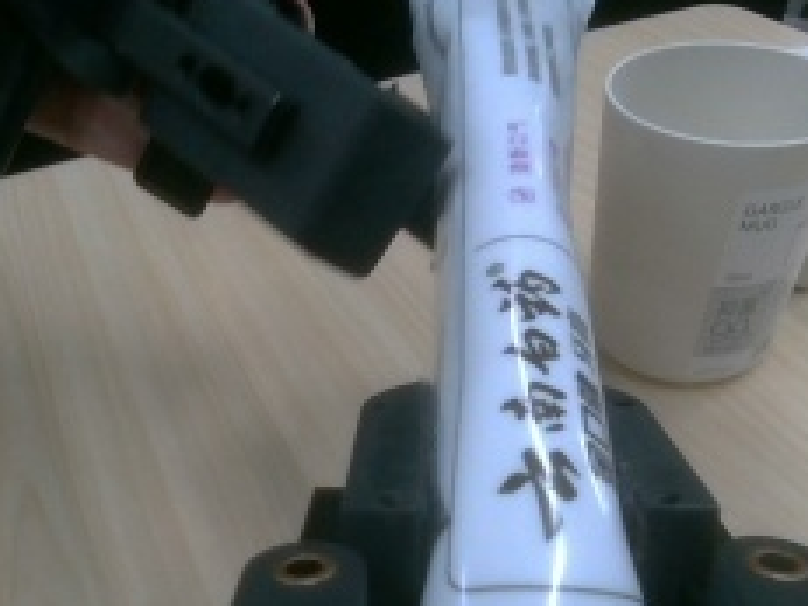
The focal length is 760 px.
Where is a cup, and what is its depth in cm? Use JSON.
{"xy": [732, 117], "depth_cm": 26.1}
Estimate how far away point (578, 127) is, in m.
0.412
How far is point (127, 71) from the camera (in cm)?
10.0
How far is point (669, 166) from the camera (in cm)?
21.6
